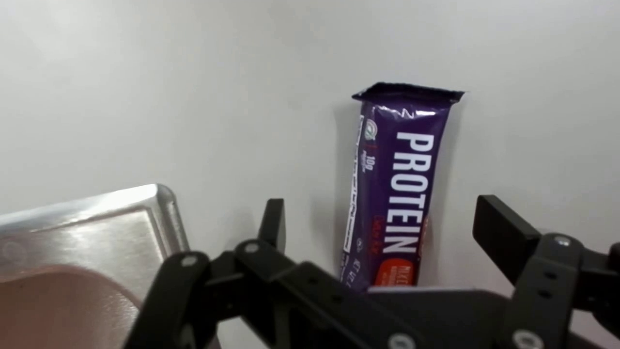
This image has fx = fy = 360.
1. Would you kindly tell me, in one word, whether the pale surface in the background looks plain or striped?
Plain
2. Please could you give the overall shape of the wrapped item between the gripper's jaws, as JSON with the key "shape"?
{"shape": "long rectangle"}
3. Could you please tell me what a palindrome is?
A palindrome is a word or phrase that reads the same forwards and backwards, such as "level".
4. Is the spot at (286, 146) nearer to the camera than the spot at (583, 327), or the other way round?
The spot at (286, 146), by the look of it.
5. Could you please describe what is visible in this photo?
A purple wrapped bar with large white lettering reading "PROTEIN" lies on a plain, pale surface between the black jaws of a gripper. At the lower left is the corner of a shiny, silver metal object that looks like a tray or basin.
